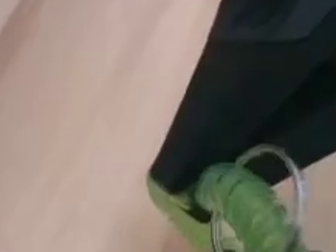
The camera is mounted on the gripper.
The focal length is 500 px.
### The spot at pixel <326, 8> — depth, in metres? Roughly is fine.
0.10 m

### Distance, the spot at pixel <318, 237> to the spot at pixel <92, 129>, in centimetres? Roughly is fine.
13 cm

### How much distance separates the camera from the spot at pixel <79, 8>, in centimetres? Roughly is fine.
30 cm

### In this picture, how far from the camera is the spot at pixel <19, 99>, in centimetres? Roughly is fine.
27 cm

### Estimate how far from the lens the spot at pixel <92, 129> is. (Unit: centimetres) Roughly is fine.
26 cm

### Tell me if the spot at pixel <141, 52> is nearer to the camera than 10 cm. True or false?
False

